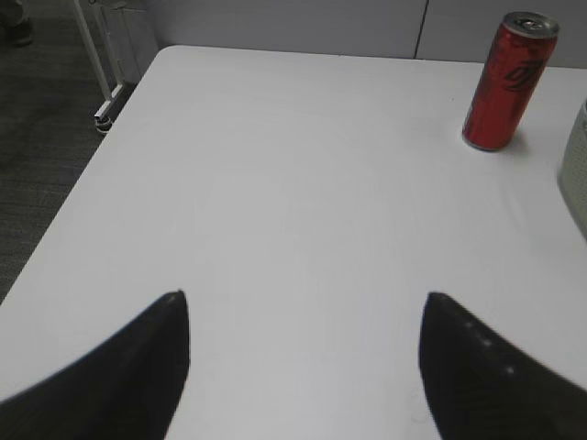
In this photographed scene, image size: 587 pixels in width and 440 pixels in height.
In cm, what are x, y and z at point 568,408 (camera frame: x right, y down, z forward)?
(4.1, 3.1, 6.9)

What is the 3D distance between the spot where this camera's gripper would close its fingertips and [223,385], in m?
0.258

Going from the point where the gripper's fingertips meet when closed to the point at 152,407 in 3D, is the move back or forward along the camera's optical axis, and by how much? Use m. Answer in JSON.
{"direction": "back", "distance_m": 0.025}

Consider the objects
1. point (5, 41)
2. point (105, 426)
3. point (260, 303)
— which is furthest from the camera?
point (5, 41)

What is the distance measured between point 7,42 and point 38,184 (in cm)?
105.0

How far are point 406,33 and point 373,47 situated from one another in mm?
49

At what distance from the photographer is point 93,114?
5.651ft

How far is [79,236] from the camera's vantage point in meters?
0.446

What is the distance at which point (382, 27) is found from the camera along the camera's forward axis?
0.643 meters

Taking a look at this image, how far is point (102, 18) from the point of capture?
145.3 centimetres

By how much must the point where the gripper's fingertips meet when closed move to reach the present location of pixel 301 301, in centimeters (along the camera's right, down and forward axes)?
(0.2, 5.1, 27.8)

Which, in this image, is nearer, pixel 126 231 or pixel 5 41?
pixel 126 231

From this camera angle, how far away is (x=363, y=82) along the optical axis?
63.3cm

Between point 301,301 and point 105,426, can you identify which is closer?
point 105,426

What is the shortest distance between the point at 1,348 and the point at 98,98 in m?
1.619

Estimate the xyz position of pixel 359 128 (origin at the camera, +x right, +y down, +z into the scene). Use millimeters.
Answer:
(79, -98, 564)

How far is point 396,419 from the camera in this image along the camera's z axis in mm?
332

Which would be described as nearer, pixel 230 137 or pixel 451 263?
pixel 451 263

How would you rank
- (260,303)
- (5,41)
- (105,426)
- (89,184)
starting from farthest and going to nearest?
1. (5,41)
2. (89,184)
3. (260,303)
4. (105,426)

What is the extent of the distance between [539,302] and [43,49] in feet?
7.457

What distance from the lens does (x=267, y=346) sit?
0.370 meters

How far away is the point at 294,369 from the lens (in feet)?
1.171

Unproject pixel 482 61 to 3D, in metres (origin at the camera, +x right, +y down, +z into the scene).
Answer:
(0.274, -0.214, 0.666)

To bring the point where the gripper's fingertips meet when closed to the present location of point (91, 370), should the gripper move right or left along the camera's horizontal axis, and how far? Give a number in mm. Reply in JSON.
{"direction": "left", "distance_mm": 39}

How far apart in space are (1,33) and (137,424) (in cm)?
259.9

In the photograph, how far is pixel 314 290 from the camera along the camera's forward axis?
40.5 cm

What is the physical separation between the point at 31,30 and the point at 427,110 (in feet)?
7.345
